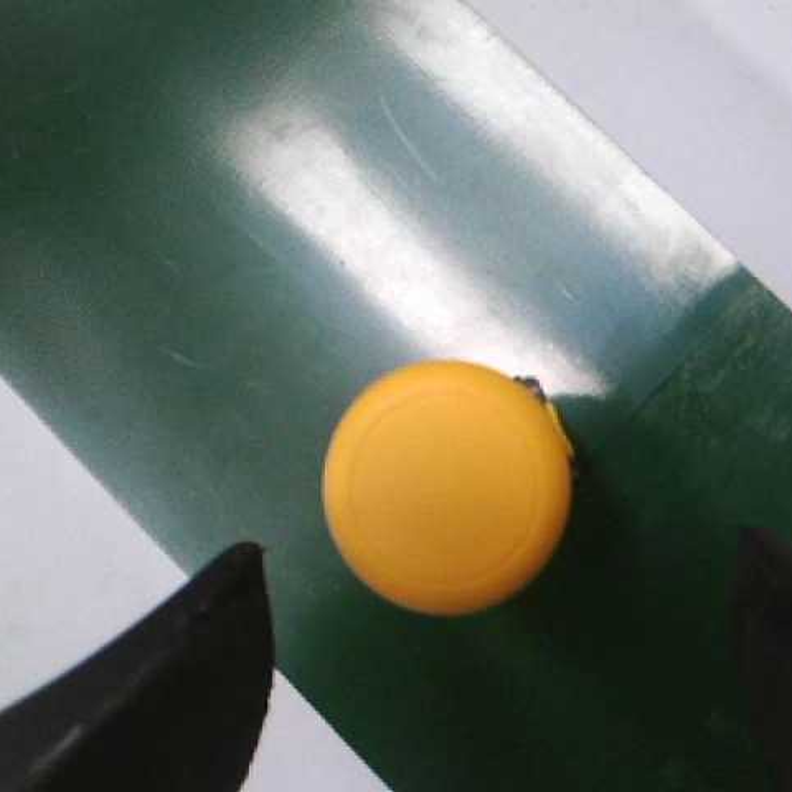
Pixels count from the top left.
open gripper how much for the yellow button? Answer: 39 millimetres.
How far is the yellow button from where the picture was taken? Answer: 124 millimetres.
